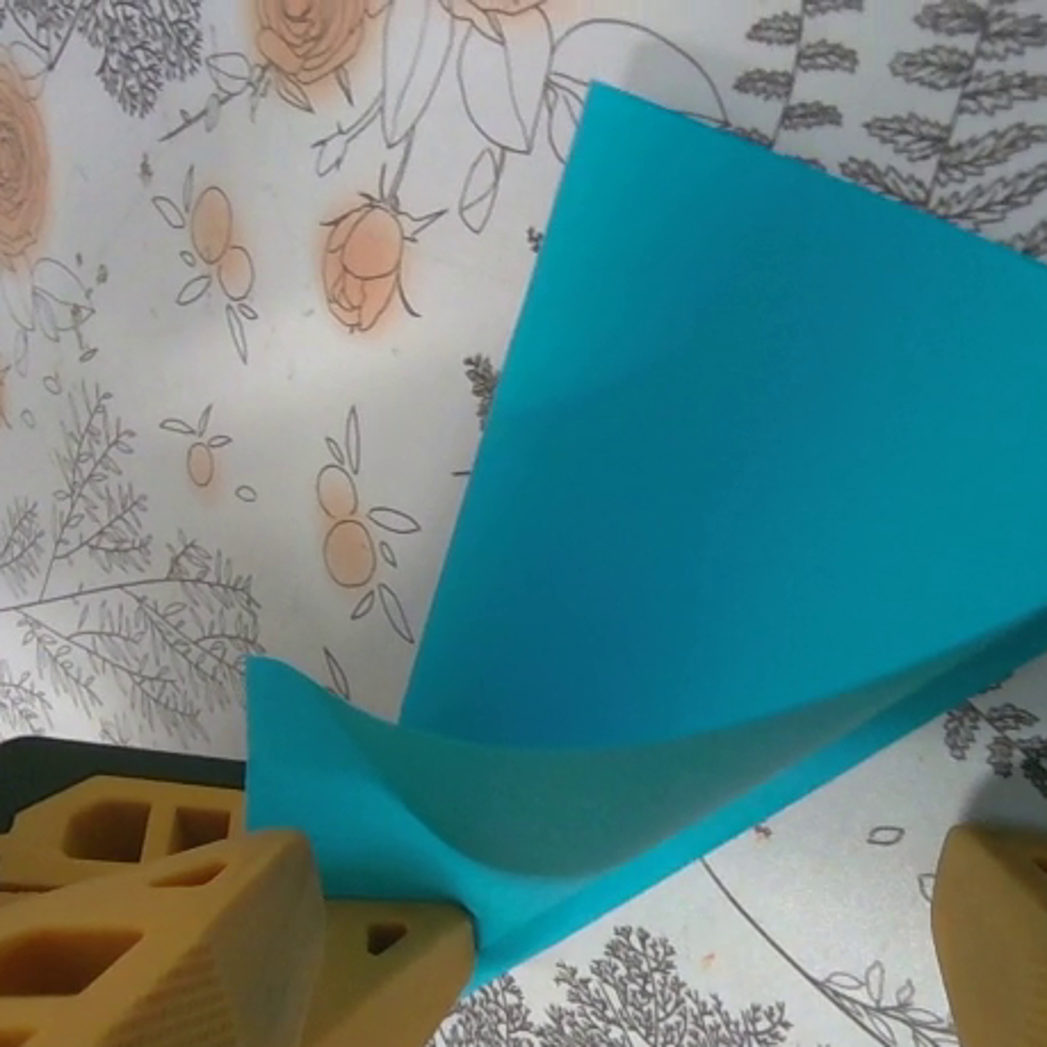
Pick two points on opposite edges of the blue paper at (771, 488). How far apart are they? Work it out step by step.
Real span: about 7.5 cm
Endpoints: (571, 159), (914, 724)
Span in the image = sqrt((914 - 571)^2 + (724 - 159)^2) = 661 px
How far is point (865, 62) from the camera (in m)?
0.09
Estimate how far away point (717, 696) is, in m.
0.10
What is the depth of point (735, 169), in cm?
9.4
